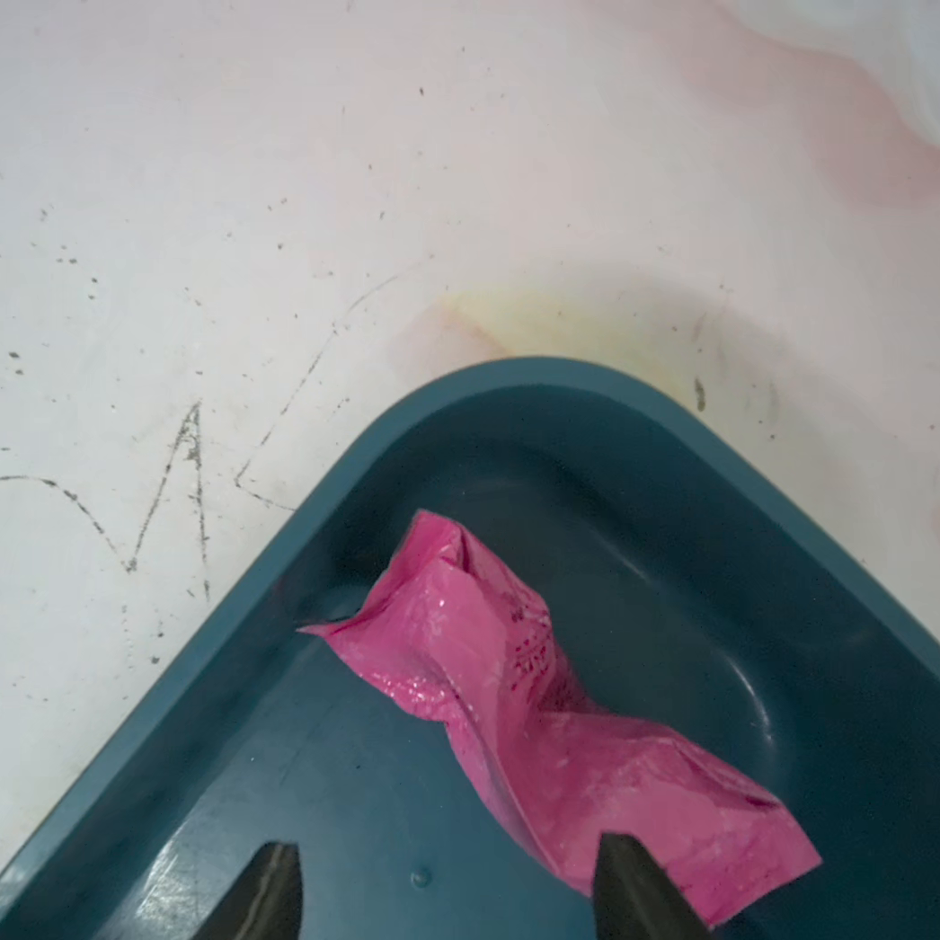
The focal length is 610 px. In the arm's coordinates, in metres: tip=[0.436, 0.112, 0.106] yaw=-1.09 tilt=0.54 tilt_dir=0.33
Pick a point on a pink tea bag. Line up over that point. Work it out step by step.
Pink tea bag: pixel (447, 642)
Spot straight below the gripper: (419, 730)
Error right in the picture ~ 0.002 m
Error up in the picture ~ 0.030 m
Picture right, in the arm's axes = (cos(yaw), sin(yaw)) = (cos(-1.09), sin(-1.09)) = (0.462, -0.887)
Picture up, in the arm's axes = (-sin(yaw), cos(yaw)) = (0.887, 0.462)
Move = error right * picture right + error up * picture up = 0.002 * (0.462, -0.887) + 0.030 * (0.887, 0.462) = (0.028, 0.012) m
Target = tip + move = (0.436, 0.112) + (0.028, 0.012) = (0.464, 0.124) m
Length of the move = sqrt(0.028**2 + 0.012**2) = 0.030 m
Lined up already (within 0.02 m)? 0.030 >= 0.02, so no
